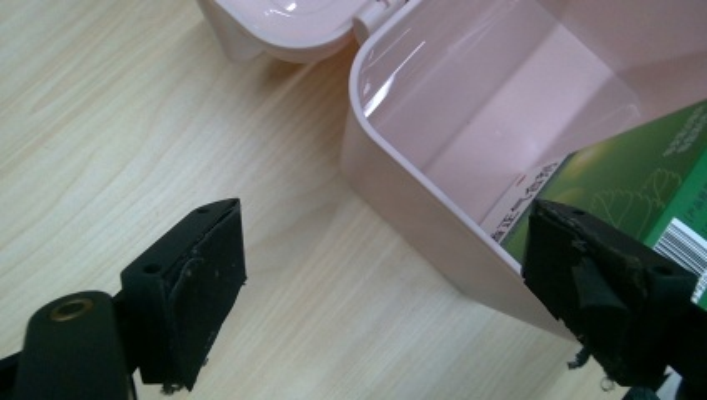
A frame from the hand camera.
Comparing the surface at column 335, row 234 and the surface at column 364, row 55, the more distant object is the surface at column 335, row 234.
Of the surface at column 404, row 209 and the surface at column 471, row 107, the more distant from the viewpoint is the surface at column 471, row 107.
From the viewpoint of this photo, the surface at column 220, row 82 is 0.25 meters away.
The nearer to the camera, of the surface at column 150, row 307 and the surface at column 494, row 87, is the surface at column 150, row 307.
The Euclidean distance from the surface at column 220, row 82 to the surface at column 364, row 55 measures 0.16 meters.
The surface at column 471, row 107 lies at a distance from the surface at column 404, row 209 of about 0.13 meters.
